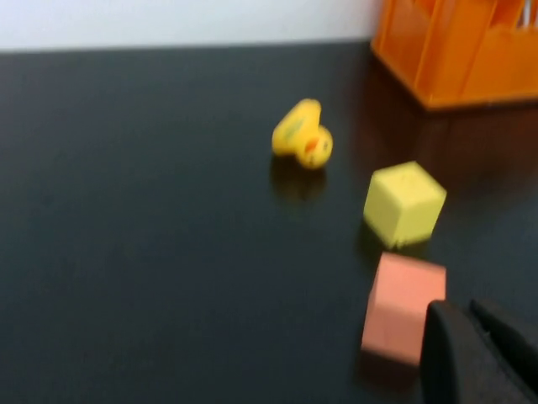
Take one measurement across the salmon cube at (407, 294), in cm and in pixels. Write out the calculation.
True size ≈ 5.8 cm
Endpoints: (388, 358), (418, 260)
Apparent size = √((418 - 388)² + (358 - 260)²) = 102 px
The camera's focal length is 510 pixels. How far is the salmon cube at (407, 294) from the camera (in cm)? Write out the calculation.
Depth = focal length · true size / apparent size = 510 · 5.8 / 102 = 29.0 cm
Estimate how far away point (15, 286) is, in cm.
30.6
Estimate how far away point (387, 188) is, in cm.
34.7
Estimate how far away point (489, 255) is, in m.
0.359
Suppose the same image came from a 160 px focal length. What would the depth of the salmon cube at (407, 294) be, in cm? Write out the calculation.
Depth = focal length · true size / apparent size = 160 · 5.8 / 102 = 9.1 cm
